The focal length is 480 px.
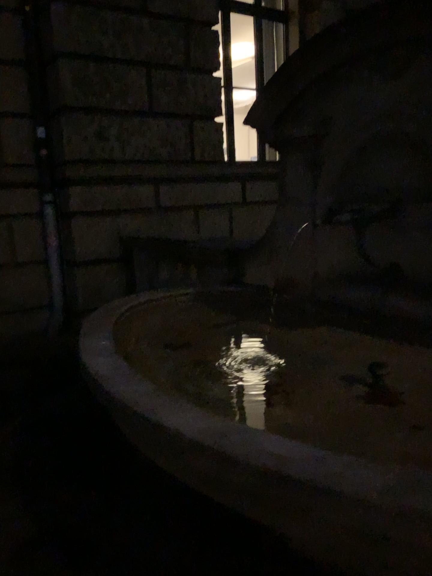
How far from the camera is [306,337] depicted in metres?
2.94

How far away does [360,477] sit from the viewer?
1.10 m

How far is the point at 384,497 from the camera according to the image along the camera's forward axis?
41.1 inches

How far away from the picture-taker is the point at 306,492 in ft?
3.80

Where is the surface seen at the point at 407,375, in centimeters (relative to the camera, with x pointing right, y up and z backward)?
(102, -50, -254)

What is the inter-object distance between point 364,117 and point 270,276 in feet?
3.78

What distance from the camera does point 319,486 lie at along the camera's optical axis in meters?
1.11

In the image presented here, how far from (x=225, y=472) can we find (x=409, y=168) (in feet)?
5.77

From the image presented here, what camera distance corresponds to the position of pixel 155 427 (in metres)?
1.53

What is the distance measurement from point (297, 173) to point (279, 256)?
0.55m

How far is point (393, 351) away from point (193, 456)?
153 centimetres

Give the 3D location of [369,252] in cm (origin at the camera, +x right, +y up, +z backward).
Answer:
(83, 16, -259)

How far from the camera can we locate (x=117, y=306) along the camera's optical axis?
2.92 m

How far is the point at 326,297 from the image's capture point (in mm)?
2787

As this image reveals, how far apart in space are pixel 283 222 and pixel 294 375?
0.97 m

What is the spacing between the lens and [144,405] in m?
1.53

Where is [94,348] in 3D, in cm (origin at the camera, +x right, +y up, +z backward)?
(-51, -29, -205)
